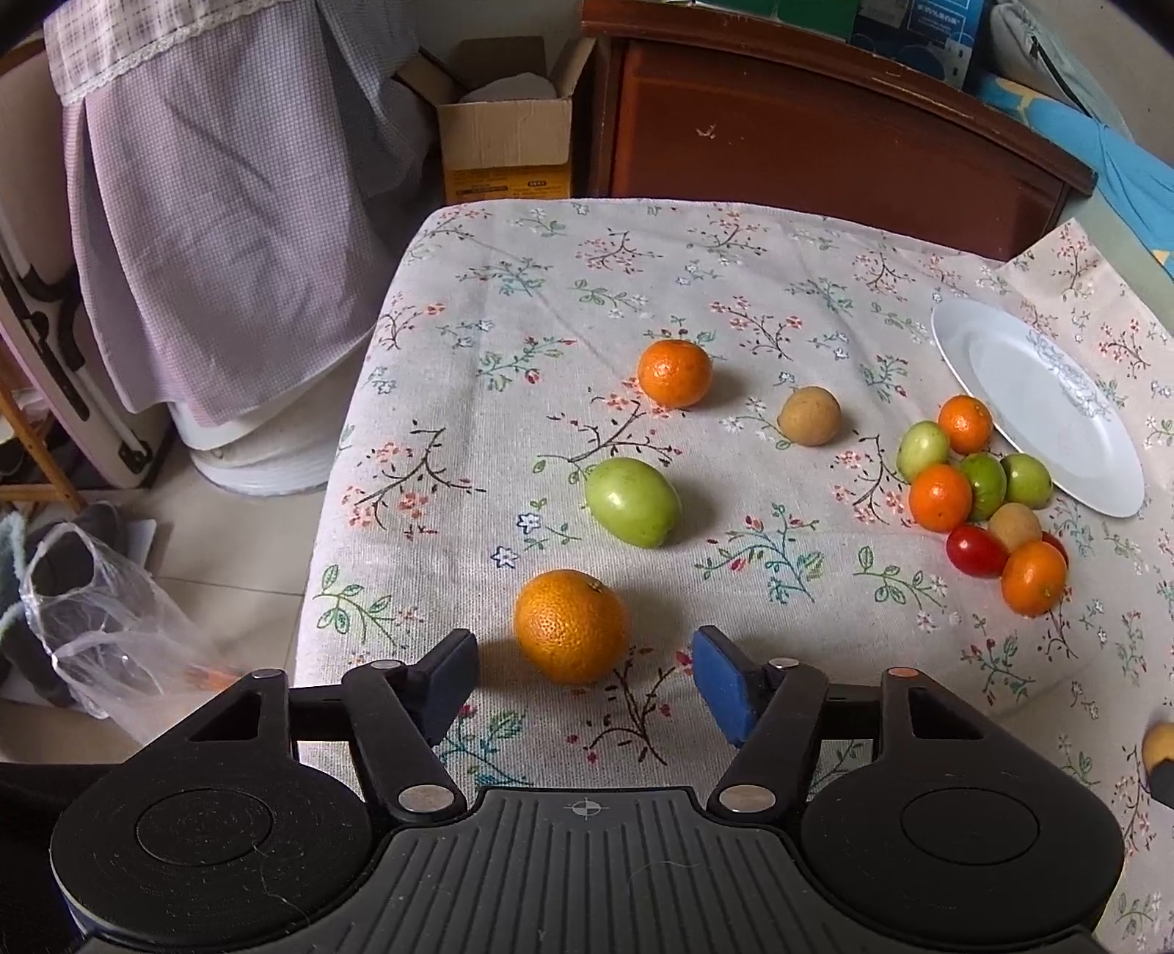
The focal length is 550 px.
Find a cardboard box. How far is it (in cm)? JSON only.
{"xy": [511, 147], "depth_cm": 43.3}
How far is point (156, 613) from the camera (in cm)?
35.8
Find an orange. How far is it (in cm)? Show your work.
Location: (569, 621)
Opposite edges: (525, 585), (614, 665)
Span in pixels = sqrt((614 - 525)**2 + (665 - 585)**2) = 120 px
Physical span ~ 3.4 cm
Depth = focal length * physical span / span in pixels = 550 * 3.4 / 120 = 15.6 cm
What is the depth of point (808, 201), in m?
0.372
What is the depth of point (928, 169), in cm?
32.9
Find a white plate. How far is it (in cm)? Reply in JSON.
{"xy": [1045, 405], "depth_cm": 28.0}
